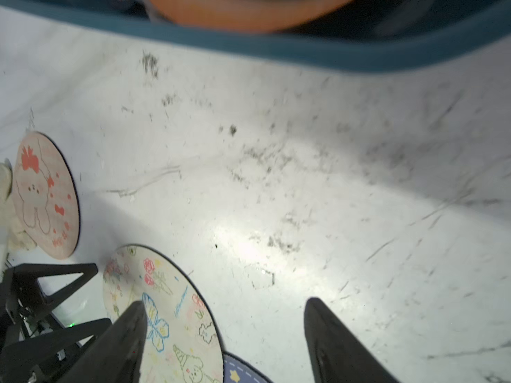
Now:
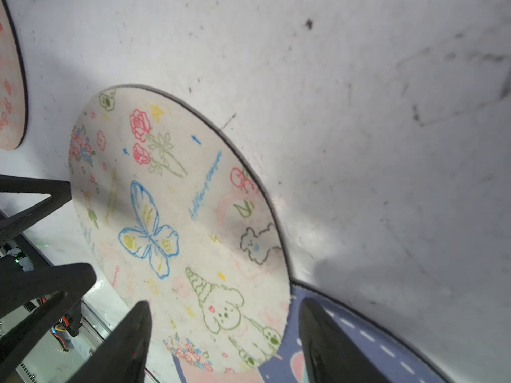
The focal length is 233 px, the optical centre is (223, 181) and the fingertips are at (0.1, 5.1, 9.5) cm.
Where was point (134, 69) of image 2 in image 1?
[147, 240]
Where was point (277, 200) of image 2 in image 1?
[213, 311]
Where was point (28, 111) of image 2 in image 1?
[78, 241]
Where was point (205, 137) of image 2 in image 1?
[180, 278]
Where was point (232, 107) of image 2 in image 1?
[191, 267]
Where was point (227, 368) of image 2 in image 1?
out of view
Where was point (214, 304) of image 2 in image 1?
[188, 367]
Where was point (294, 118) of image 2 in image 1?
[216, 276]
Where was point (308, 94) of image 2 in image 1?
[219, 269]
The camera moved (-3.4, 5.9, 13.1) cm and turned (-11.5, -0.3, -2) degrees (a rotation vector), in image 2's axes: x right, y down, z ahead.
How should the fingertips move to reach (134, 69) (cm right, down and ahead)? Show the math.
Same point in image 1: (147, 240)
Lens distortion: small, but non-square pixels can throw off triangulation
Depth by eye ≈ 12.0 cm
Right of the camera ≈ -4.6 cm
Down from the camera ≈ -5.3 cm
Offset = (right, down, depth) − fingertips = (-4.6, -5.3, 12.0) − (0.1, 5.1, 9.5) = (-4.7, -10.4, 2.5) cm
If I closed now, would that point be between the fingertips? no
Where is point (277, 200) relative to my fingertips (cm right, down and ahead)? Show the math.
Same point in image 1: (213, 311)
Lens distortion: small
Corrected for the turn = (213, 311) rotated by (11.5, 0.3, 2) degrees = (212, 255)
Parallax in x = 212 − 277 = -65 px
Pixels from centre = 212 − 223 = -11 px
Depth = (focal length × move right − pixels from centre × move ahead) / parallax = (233 × (-3.4) − (-11) × 13.1) / (-65) = (-792.2 − (-144.1)) / (-65) = -648.1 / (-65) = 10.0 cm
Right of the camera = (x − centre x) × depth / focal length = (277 − 223) × 10.0 / 233 = 2.3 cm
Down from the camera = (y − centre y) × depth / focal length = (200 − 181) × 10.0 / 233 = 0.8 cm
Offset = (right, down, depth) − fingertips = (2.3, 0.8, 10.0) − (0.1, 5.1, 9.5) = (2.2, -4.3, 0.5) cm
If I closed now, would that point be between the fingertips? no
